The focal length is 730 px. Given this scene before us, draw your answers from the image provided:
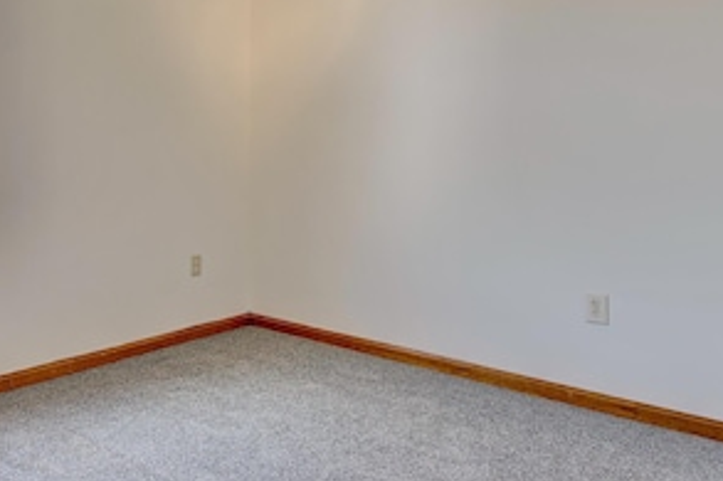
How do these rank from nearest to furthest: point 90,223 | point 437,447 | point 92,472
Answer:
point 92,472 < point 437,447 < point 90,223

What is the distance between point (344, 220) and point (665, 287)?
147 cm

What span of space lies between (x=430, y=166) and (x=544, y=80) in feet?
2.11

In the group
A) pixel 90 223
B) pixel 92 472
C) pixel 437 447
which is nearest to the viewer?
pixel 92 472

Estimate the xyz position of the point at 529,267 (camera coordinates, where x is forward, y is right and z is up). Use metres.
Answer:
(3.45, 0.68, -0.10)

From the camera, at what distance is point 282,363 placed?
3.66 m

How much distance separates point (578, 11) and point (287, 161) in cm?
167

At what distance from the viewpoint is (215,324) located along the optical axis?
13.5ft

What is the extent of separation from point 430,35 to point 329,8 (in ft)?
2.03

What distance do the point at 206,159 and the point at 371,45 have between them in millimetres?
1076

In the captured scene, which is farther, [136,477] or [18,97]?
[18,97]

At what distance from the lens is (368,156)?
3821 millimetres

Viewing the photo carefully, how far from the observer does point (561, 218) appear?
3.35 m

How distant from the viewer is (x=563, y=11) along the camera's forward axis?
3222mm

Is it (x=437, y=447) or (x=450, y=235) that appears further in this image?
(x=450, y=235)

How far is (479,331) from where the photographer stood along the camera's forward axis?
11.9 feet

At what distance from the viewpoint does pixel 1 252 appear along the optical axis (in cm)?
293

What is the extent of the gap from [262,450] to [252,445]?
0.05 meters

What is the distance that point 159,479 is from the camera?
2363 mm

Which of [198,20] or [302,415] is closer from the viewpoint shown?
[302,415]

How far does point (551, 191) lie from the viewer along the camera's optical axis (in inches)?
132

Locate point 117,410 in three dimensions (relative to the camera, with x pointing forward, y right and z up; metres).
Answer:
(2.89, -0.98, -0.68)

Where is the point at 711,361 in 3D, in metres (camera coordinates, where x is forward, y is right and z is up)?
(3.12, 1.23, -0.41)
